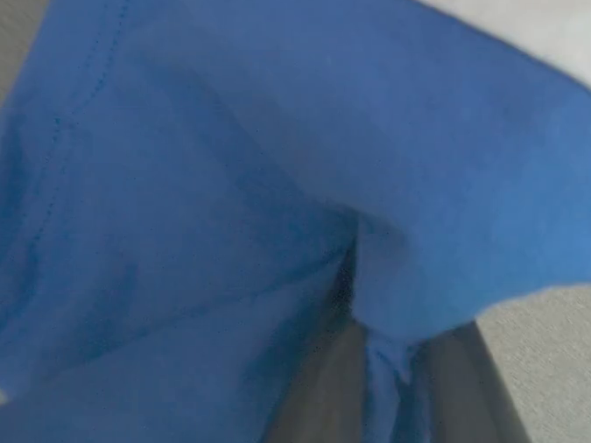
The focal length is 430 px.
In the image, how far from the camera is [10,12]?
0.147 metres

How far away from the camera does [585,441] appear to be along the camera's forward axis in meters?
0.225

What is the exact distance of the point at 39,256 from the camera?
0.415ft

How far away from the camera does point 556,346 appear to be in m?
0.212

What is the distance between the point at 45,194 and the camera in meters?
0.127

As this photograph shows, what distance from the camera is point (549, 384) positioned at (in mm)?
213

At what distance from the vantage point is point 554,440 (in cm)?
21.8
